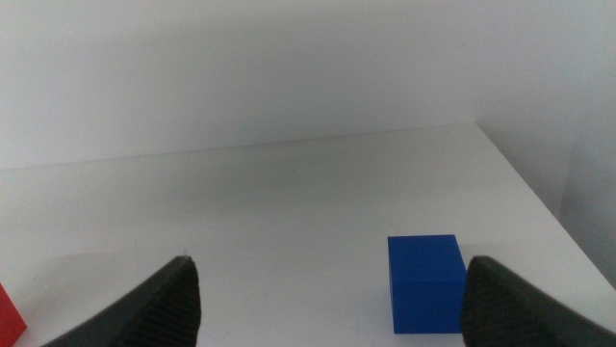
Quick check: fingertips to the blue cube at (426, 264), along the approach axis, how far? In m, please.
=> Along where the gripper points, the separation between its tips and the blue cube at (426, 264) is 0.161 m.
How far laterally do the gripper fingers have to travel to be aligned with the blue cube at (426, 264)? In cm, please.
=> The arm's lateral step to align the jaws with the blue cube at (426, 264) is 7.5 cm right.
